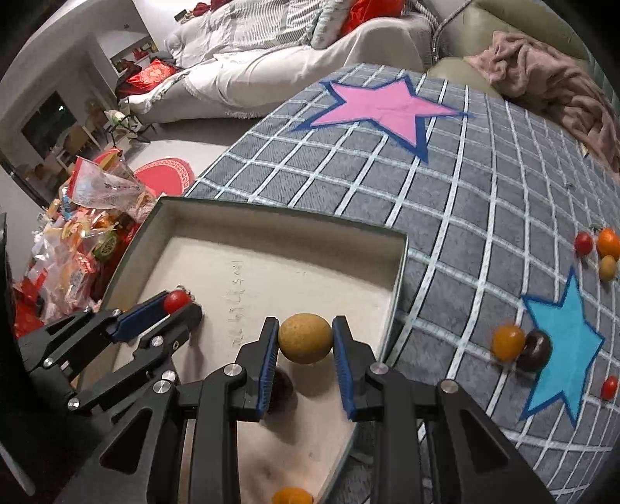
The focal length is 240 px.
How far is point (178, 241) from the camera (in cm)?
19.7
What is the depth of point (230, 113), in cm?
108.1
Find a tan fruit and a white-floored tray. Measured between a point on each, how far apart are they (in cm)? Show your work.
Tan fruit: pixel (304, 336), depth ≈ 10.4 cm
White-floored tray: pixel (250, 263), depth ≈ 16.8 cm
Difference in the image plane ≈ 5.1 cm
Depth difference = 16.8 − 10.4 = 6.4 cm
Straight-line distance = √(difference in the image plane² + depth difference²) = √(5.1² + 6.4²) = 8.2 cm
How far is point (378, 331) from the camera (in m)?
0.131
